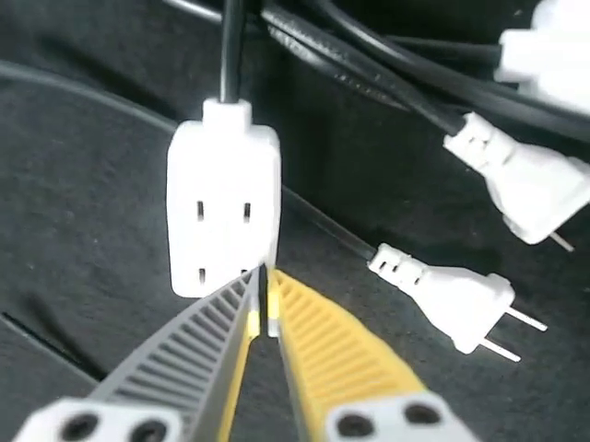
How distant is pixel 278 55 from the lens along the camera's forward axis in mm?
116

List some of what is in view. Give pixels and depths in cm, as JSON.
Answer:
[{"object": "white outlet socket", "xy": [223, 210], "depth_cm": 10.9}, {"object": "plugs", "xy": [444, 298], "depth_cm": 12.1}]

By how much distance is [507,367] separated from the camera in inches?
5.41

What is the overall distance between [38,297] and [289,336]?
0.371 ft

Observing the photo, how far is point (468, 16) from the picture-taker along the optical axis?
0.346ft

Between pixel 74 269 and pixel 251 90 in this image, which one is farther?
pixel 74 269

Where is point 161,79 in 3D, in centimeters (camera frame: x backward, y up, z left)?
(-12.3, 4.0, 3.6)

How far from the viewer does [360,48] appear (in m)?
0.096

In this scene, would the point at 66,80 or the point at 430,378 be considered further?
the point at 430,378

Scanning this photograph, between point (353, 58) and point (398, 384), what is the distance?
69 mm

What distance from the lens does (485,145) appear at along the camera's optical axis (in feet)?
0.326

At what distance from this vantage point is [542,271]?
12.5 cm

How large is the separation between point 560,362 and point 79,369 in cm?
17.1

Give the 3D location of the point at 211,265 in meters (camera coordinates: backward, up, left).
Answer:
(-0.117, -0.014, 0.021)

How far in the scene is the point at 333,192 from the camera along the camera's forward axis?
0.126 metres

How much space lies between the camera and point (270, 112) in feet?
0.397

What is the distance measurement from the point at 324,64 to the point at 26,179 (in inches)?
4.20

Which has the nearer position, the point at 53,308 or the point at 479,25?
the point at 479,25
